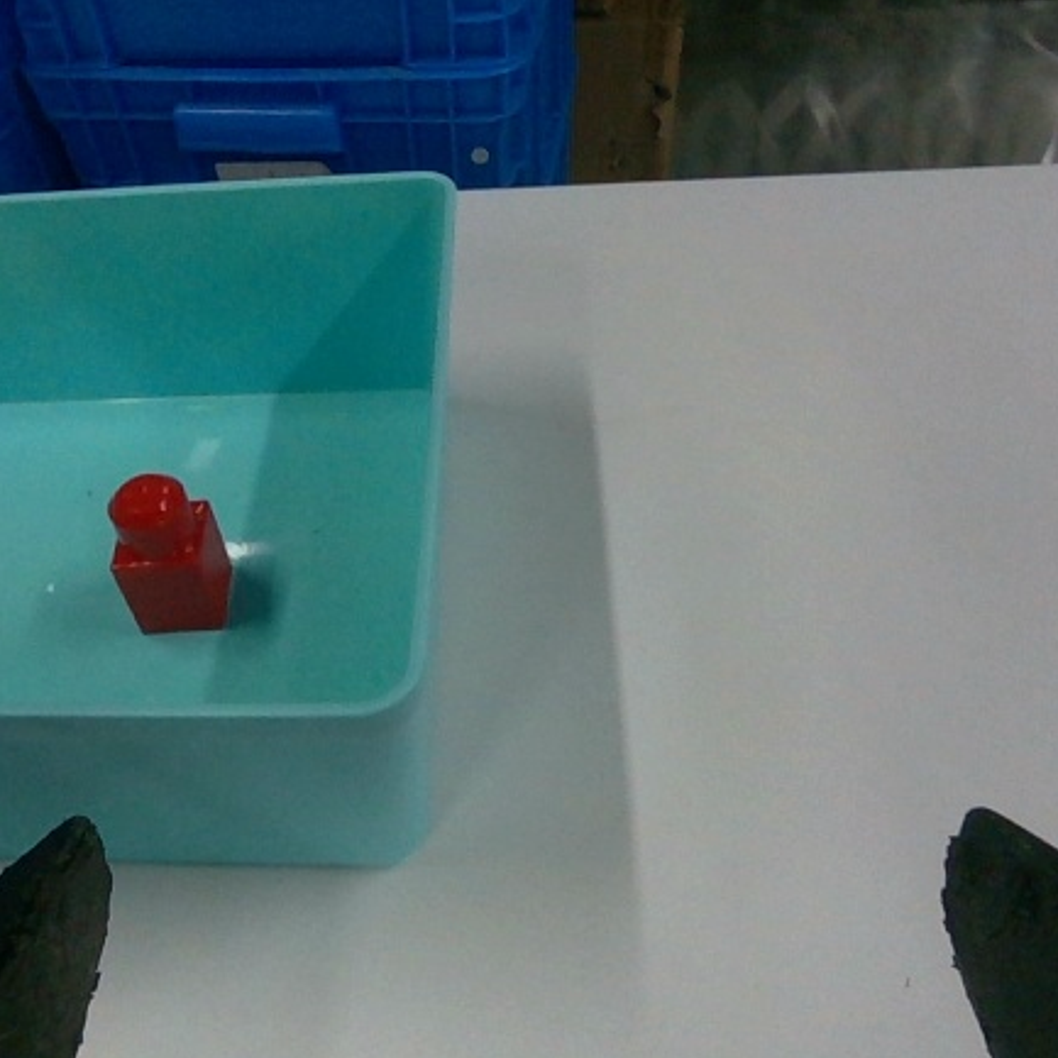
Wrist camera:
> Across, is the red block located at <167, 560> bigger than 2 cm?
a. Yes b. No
a.
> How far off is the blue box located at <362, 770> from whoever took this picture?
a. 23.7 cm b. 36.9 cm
a.
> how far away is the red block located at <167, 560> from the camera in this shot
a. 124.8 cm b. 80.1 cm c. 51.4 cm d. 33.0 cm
d.
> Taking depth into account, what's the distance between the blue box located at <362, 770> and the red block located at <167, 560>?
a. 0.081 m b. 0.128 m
b.
